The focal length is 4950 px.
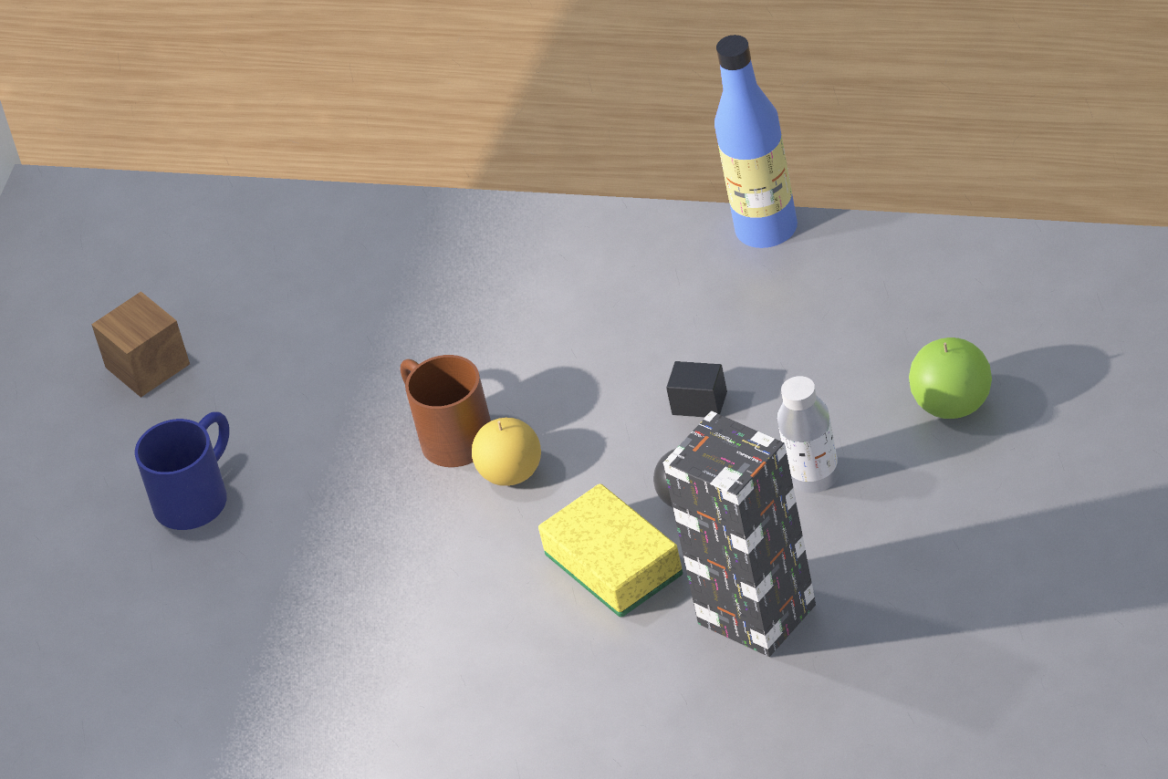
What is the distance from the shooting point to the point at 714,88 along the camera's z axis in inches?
243.84

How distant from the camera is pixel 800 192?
6.036m

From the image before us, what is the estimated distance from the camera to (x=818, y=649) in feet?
14.190

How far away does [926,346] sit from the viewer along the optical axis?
14.687 feet

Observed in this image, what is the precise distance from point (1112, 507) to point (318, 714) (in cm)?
72.6

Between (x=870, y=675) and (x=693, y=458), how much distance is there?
0.842 ft

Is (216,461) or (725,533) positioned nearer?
(725,533)

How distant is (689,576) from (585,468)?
0.241 metres

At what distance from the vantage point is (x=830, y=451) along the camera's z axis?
443.5cm

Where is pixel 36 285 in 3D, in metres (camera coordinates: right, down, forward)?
(-0.533, -0.102, 4.820)

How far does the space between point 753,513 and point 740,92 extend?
20.47 inches

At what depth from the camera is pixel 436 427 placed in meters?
4.518

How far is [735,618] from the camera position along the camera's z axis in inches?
170.09

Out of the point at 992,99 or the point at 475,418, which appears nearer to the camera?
the point at 475,418

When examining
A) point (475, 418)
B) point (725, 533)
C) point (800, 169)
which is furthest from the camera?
point (800, 169)

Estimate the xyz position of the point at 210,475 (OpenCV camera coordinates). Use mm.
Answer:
(-342, 79, 4529)

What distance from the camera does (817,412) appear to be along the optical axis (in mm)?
4402
